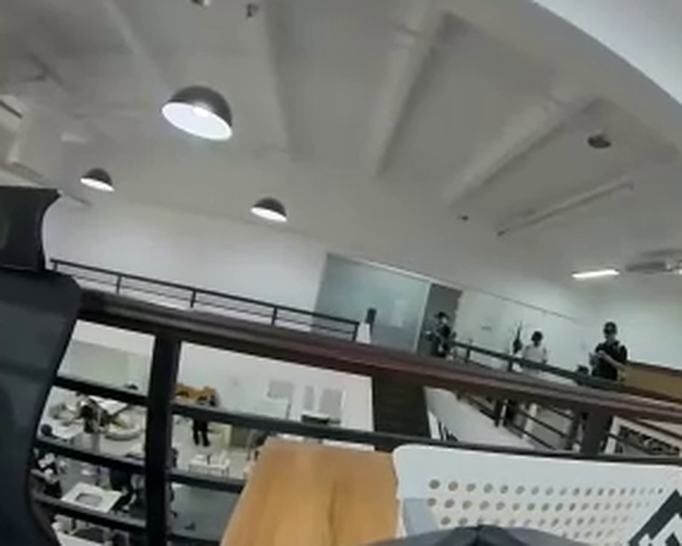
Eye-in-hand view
**Distance from the spot at <401, 48> to the dark railing @ <194, 325>?**
12 feet

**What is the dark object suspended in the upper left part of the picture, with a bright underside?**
It is a dome-shaped pendant lamp hanging from the ceiling.

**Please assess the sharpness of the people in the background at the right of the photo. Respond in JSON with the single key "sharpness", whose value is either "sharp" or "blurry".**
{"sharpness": "blurry"}

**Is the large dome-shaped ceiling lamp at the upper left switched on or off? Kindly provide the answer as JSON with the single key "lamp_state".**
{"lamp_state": "on"}

